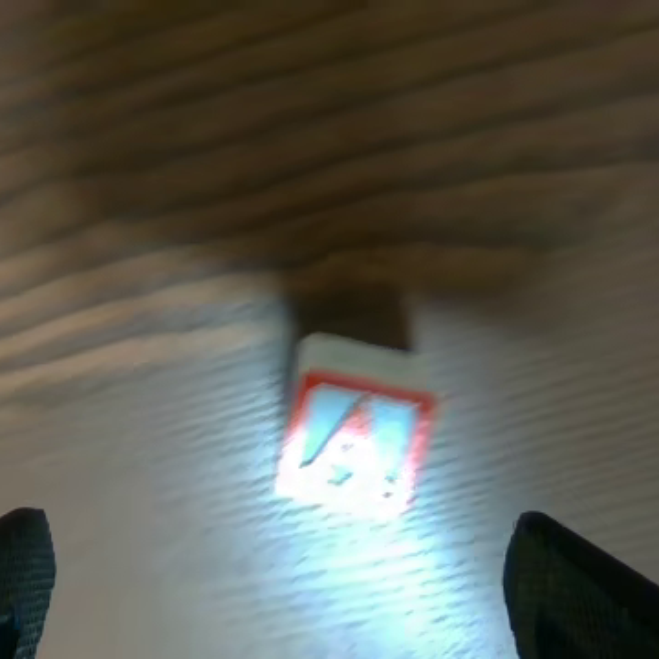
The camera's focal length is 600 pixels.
How wide is the block from the gripper's point of view? 30 millimetres
Estimate depth: the block. 128 millimetres
